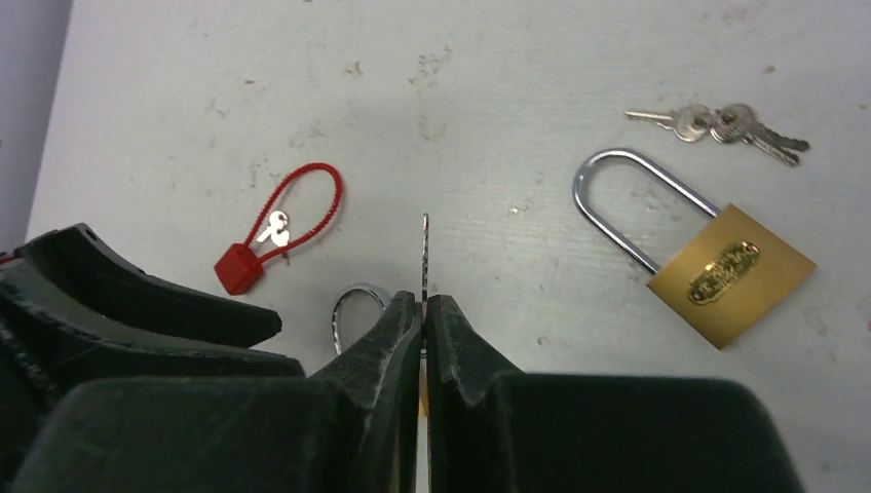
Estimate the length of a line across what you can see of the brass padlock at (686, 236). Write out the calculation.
Physical span ≈ 11.6 cm
Opposite edges: (594, 154), (769, 309)
Apparent span = √((769 - 594)² + (309 - 154)²) = 234 px
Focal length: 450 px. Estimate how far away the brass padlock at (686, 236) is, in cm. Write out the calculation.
Depth = focal length · physical span / apparent span = 450 · 11.6 / 234 = 22.3 cm
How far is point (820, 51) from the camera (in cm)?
21.7
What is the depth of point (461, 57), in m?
0.31
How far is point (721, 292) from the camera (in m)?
0.21
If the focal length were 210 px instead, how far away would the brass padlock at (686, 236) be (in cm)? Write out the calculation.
Depth = focal length · physical span / apparent span = 210 · 11.6 / 234 = 10.4 cm
